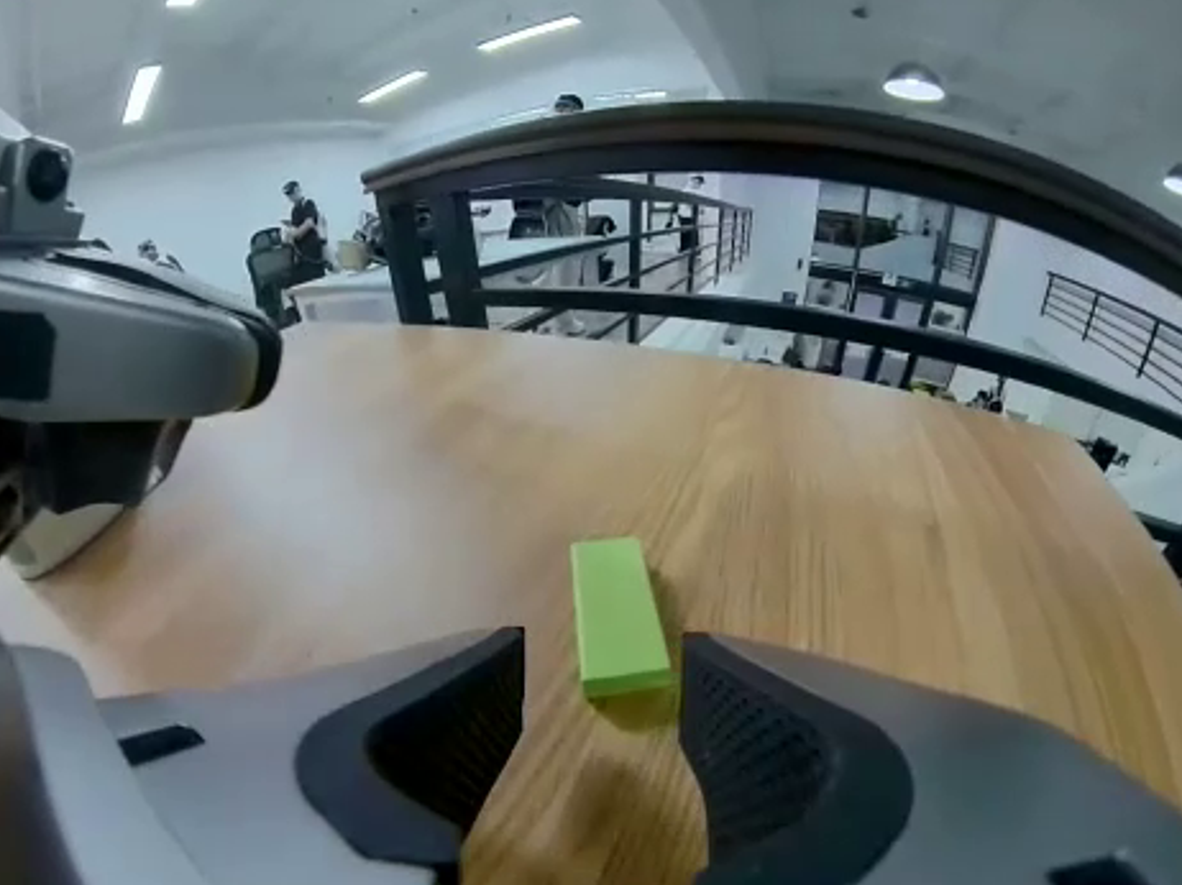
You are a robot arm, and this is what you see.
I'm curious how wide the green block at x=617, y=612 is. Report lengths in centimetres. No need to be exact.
3 cm
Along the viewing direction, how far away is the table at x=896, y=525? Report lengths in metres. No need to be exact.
0.18 m
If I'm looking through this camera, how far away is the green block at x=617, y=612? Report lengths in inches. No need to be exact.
5 in
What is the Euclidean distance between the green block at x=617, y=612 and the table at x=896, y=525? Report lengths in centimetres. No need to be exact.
16 cm
